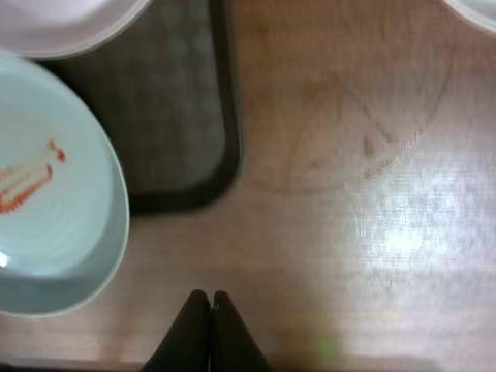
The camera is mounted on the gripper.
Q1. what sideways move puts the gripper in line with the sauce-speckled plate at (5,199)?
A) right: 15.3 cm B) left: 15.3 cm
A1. B)

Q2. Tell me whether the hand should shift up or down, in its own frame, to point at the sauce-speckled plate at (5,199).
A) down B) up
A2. A)

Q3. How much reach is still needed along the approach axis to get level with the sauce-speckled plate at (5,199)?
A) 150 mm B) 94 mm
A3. A)

